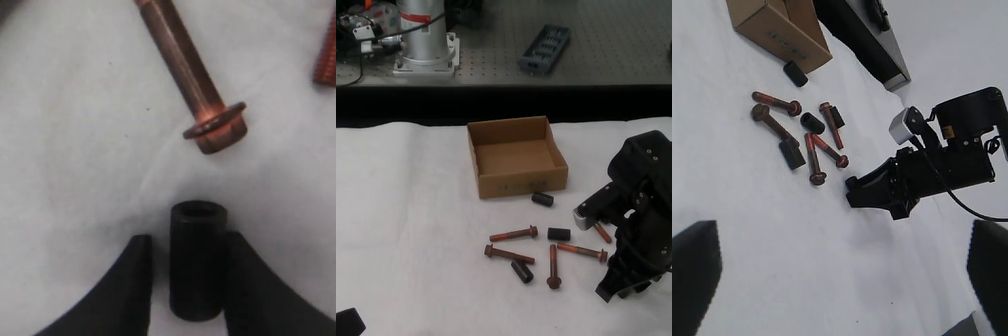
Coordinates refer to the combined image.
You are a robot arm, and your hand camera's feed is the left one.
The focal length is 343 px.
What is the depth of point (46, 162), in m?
0.108
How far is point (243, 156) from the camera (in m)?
0.111
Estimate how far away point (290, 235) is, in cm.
11.8
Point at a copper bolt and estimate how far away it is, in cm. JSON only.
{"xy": [188, 66], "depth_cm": 9.4}
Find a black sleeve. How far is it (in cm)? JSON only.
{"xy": [198, 269], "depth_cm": 10.1}
